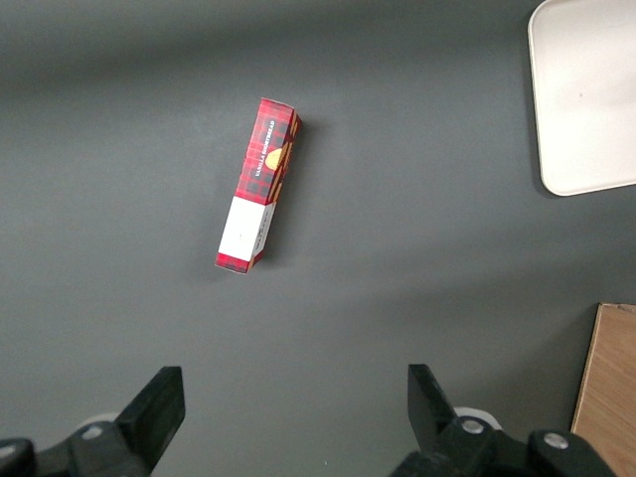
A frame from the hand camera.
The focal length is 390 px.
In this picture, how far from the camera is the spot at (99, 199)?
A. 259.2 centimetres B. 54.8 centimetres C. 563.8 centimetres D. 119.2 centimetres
B

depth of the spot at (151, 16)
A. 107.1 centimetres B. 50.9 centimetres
B

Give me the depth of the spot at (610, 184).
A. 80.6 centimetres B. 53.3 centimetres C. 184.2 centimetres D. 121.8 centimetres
B

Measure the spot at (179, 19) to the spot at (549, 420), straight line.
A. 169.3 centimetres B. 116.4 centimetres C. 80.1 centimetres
C

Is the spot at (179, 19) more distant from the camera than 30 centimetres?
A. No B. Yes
B

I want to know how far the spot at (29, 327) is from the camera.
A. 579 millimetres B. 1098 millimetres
A

